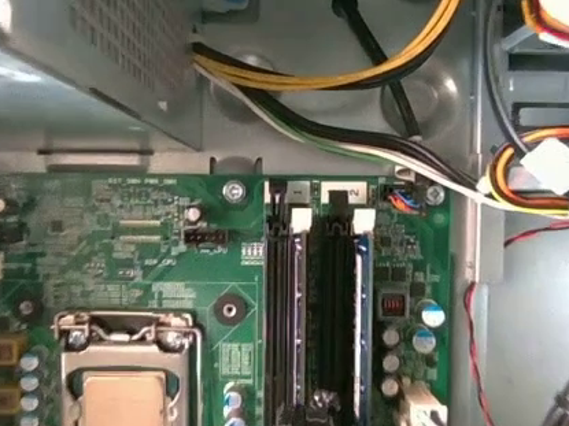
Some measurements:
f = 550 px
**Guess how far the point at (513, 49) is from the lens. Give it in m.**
0.199 meters

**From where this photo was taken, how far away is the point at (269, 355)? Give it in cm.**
19.0 centimeters

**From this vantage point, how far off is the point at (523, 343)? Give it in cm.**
21.6 centimeters

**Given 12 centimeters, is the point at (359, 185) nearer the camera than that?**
no

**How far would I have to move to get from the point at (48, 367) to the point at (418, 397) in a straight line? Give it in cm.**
13.2 centimeters

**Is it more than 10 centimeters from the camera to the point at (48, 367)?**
yes

